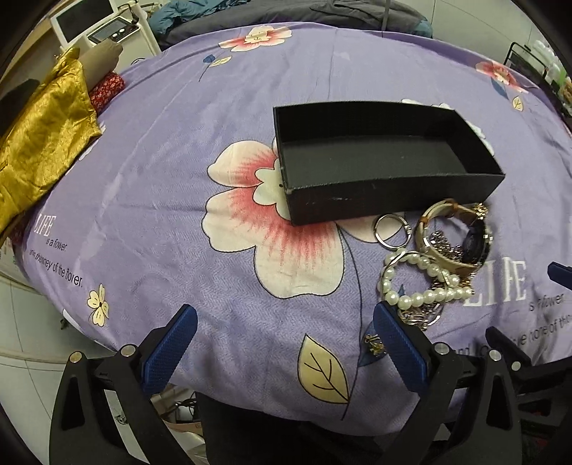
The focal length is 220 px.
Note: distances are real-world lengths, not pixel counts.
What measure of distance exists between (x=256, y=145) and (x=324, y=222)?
4.12 inches

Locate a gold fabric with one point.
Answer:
(39, 143)

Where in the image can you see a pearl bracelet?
(422, 283)

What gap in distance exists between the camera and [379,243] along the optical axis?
15.2cm

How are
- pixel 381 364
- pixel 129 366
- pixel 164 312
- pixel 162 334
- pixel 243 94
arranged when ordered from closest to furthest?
pixel 129 366 < pixel 162 334 < pixel 381 364 < pixel 164 312 < pixel 243 94

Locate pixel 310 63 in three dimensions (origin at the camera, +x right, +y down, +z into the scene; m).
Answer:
(0.039, -0.286, 0.267)

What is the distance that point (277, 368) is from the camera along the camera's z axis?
0.127m

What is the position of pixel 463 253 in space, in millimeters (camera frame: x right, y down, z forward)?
(145, 10, 136)

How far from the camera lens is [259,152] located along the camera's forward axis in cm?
19.3

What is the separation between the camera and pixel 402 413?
103 mm

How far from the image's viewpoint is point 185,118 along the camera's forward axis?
0.770ft

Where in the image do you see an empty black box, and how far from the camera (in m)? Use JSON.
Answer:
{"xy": [375, 157], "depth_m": 0.180}

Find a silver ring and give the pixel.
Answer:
(390,230)

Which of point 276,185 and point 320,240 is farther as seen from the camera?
point 276,185

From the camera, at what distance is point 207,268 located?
157mm

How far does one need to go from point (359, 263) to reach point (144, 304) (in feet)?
0.563

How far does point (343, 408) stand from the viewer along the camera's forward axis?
0.111m

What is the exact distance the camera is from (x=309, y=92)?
23.3cm

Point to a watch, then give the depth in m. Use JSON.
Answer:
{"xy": [472, 243], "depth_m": 0.124}

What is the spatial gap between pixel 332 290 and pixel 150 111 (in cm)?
37.2

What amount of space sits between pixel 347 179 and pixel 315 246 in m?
0.066

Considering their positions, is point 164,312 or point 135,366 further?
point 164,312
